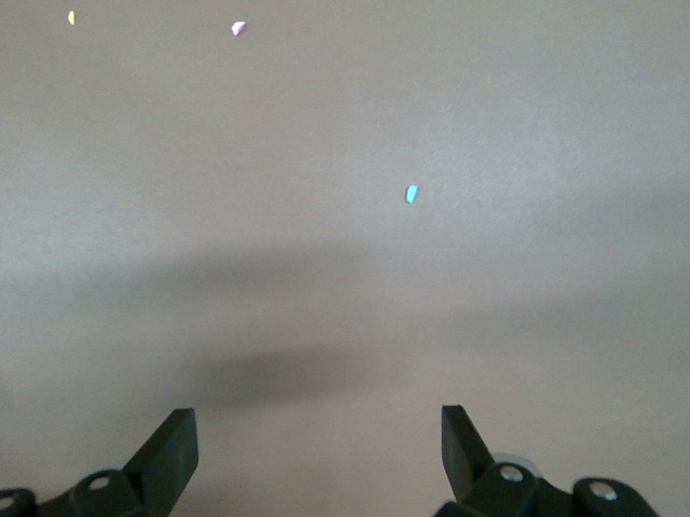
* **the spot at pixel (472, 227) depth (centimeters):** 30.6
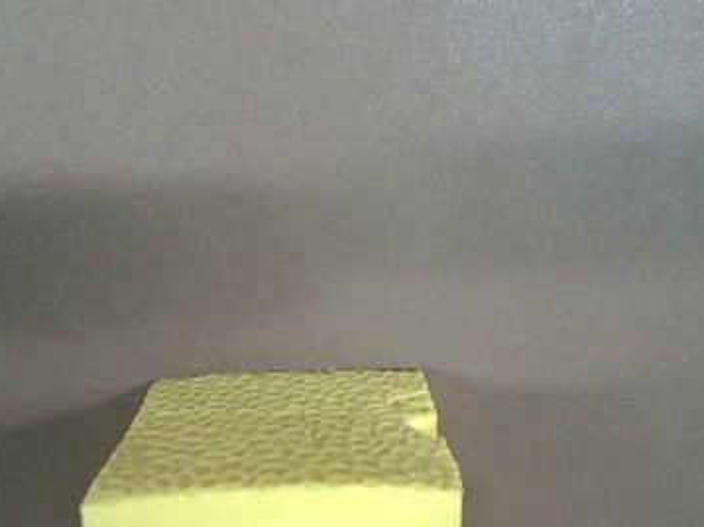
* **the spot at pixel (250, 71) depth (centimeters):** 15.8
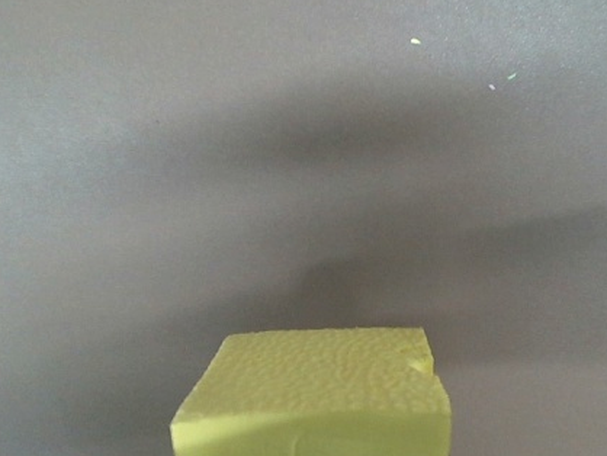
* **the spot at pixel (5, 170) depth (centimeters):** 28.6
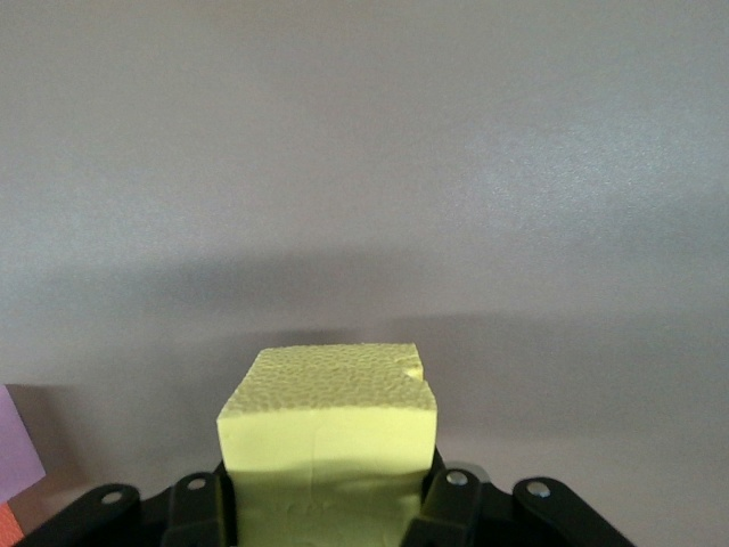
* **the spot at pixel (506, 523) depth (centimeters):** 10.3
